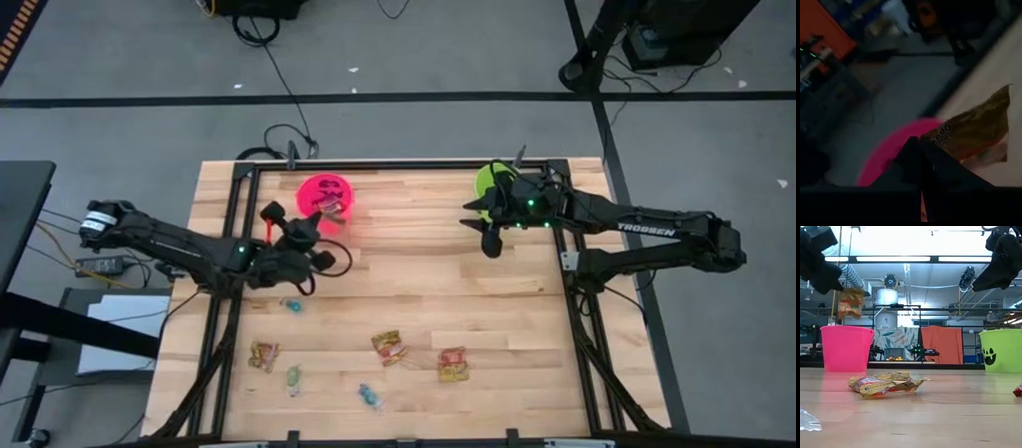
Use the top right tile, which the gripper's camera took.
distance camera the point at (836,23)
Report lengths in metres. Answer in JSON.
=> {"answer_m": 4.274}
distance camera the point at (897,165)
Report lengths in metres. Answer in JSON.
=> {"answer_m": 0.071}
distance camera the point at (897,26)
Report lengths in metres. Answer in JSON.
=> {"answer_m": 3.658}
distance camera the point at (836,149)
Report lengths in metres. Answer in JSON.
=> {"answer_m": 2.359}
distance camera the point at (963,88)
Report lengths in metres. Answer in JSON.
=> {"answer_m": 0.464}
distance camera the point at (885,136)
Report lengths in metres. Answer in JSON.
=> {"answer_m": 1.995}
